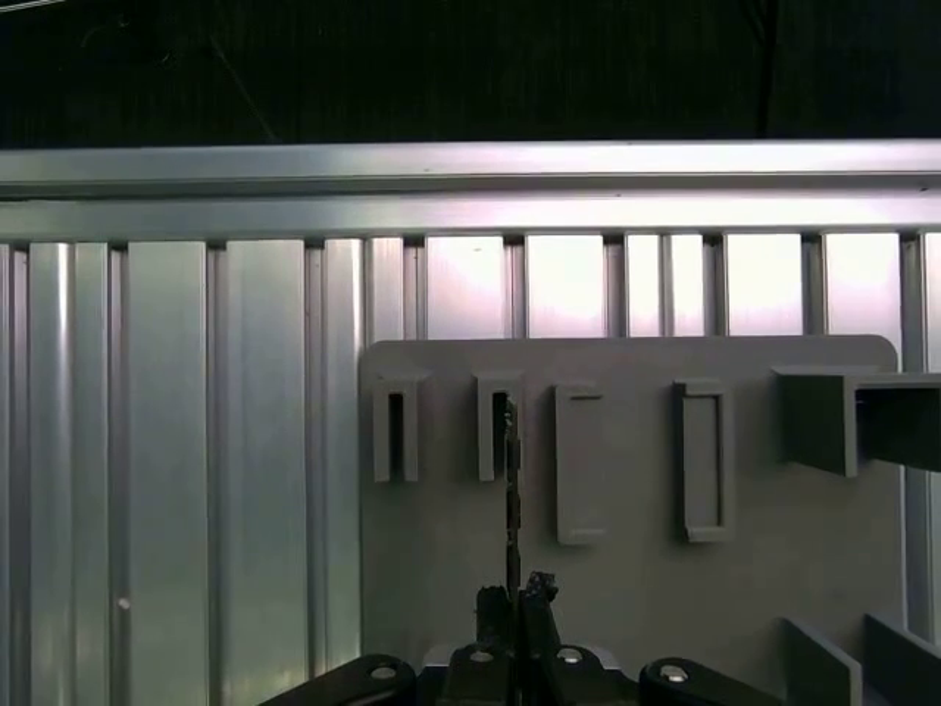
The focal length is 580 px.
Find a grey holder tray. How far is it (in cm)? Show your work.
Position in the image: (691, 528)
Edge pixels: (362, 521), (900, 521)
Span in the image = 900 − 362 = 538 px
Physical span ≈ 21.0 cm
Distance from the camera = focal length × physical span ÷ span in the image = 580 × 21.0 ÷ 538 = 22.6 cm
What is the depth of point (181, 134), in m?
1.05
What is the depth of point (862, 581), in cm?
22.4
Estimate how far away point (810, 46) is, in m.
1.04
